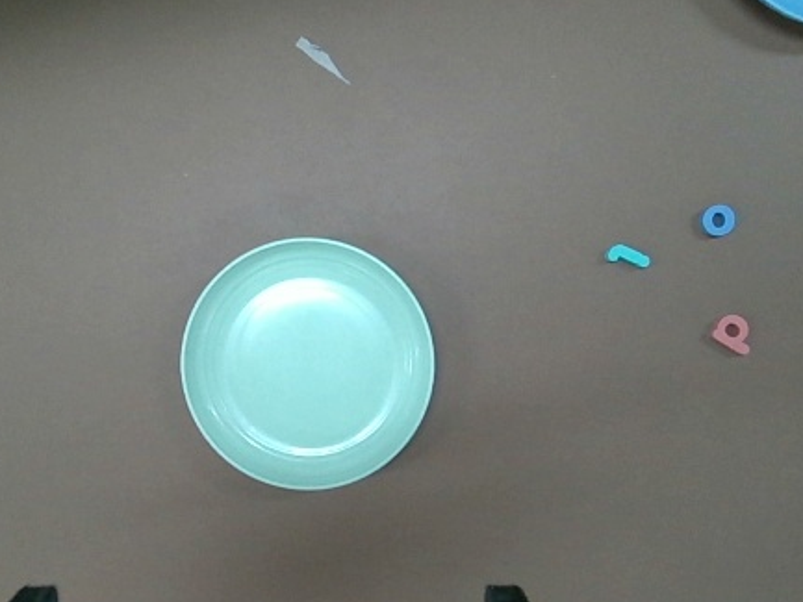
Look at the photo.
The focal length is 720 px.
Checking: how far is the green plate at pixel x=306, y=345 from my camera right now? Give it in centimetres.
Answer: 57.6 cm
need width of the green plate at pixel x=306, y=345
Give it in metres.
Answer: 0.197 m
